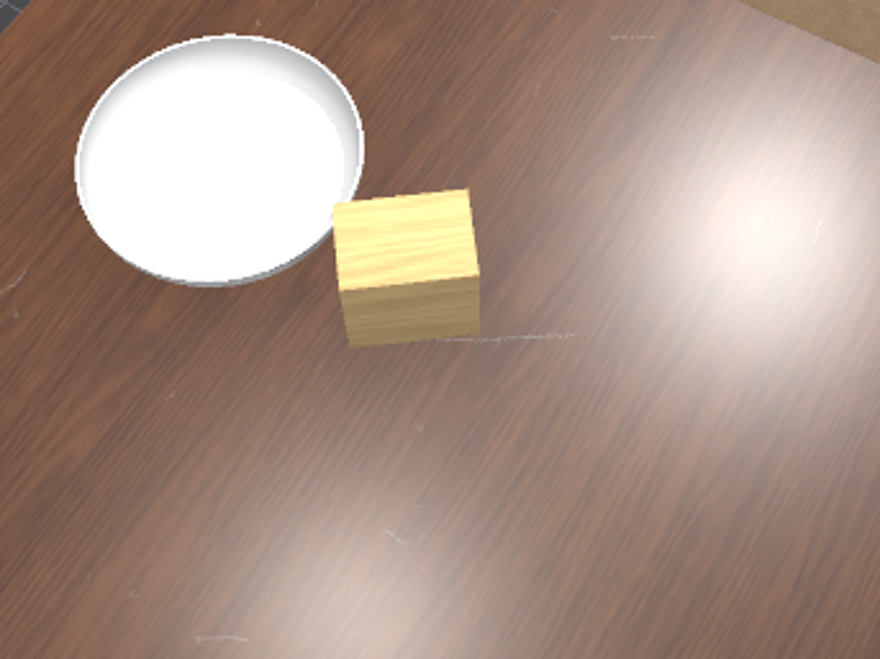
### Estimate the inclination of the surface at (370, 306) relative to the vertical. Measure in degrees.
0°

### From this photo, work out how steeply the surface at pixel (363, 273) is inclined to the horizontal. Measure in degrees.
1°

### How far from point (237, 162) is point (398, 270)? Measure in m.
0.142 m

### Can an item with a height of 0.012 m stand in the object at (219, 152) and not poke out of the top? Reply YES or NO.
YES

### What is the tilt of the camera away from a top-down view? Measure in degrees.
25°

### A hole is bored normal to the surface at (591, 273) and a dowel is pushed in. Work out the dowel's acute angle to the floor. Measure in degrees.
90°

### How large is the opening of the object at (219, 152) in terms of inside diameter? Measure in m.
0.144 m

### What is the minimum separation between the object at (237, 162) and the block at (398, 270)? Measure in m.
0.009 m

